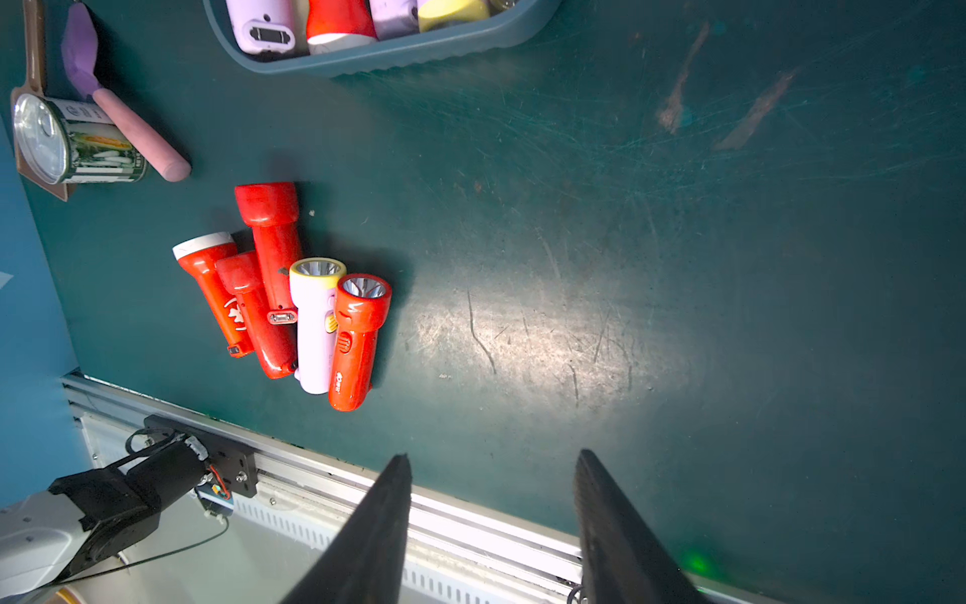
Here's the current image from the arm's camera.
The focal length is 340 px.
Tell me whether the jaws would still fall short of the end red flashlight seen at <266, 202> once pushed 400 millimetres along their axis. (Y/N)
N
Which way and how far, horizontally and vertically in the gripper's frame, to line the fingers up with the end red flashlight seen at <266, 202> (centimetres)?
left: 18.7, then up: 2.3
